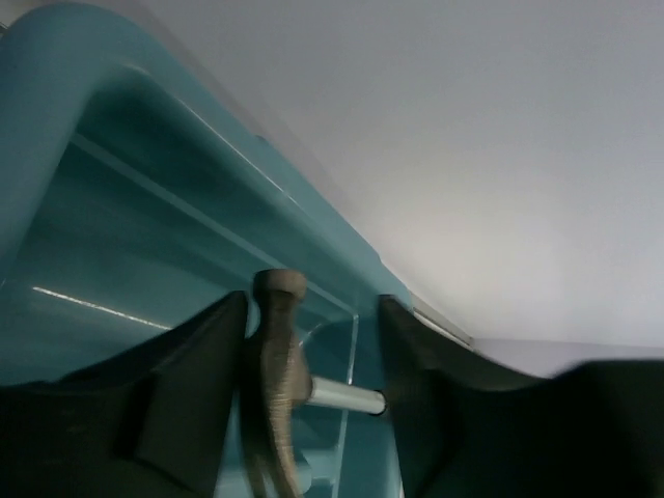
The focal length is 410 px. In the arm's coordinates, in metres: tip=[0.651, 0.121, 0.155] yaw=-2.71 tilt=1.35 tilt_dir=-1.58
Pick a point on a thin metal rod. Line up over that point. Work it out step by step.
Thin metal rod: at (335, 394)
Where the gripper would land: (116, 309)
Error right in the image: about 0.029 m
Error up in the image: about -0.037 m
Image right, in the arm's axes = (cos(yaw), sin(yaw)) = (cos(-2.71), sin(-2.71)) = (-0.908, -0.418)
Image up, in the arm's axes = (-sin(yaw), cos(yaw)) = (0.418, -0.908)
Move = error right * image right + error up * image up = 0.029 * (-0.908, -0.418) + (-0.037) * (0.418, -0.908) = (-0.042, 0.021) m
Goal = tip + move = (0.651, 0.121) + (-0.042, 0.021) = (0.609, 0.142) m
Length of the move = sqrt((-0.042)^2 + 0.021^2) = 0.047 m
Lined up before moving (within 0.02 m)? 0.047 >= 0.02, so no
